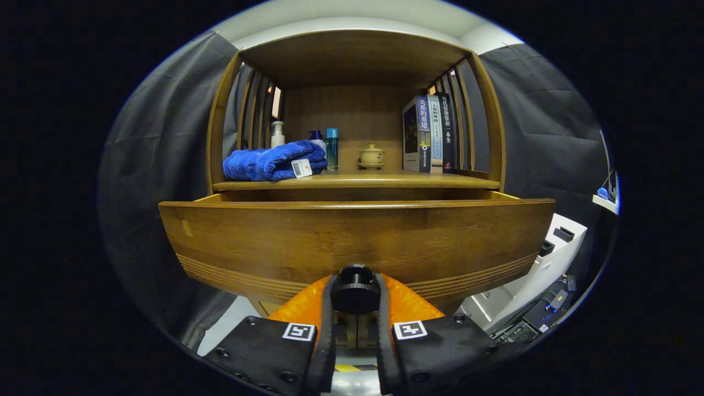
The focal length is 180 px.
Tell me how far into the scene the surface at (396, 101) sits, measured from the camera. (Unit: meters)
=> 0.53 m.
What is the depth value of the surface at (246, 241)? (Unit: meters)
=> 0.15 m.
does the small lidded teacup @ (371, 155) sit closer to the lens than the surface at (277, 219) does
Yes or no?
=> No.
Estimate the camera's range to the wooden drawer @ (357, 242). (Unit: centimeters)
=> 14 cm.
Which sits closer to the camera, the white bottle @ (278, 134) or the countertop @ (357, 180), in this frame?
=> The countertop.
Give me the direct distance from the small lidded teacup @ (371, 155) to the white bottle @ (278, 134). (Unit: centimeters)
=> 30 cm.
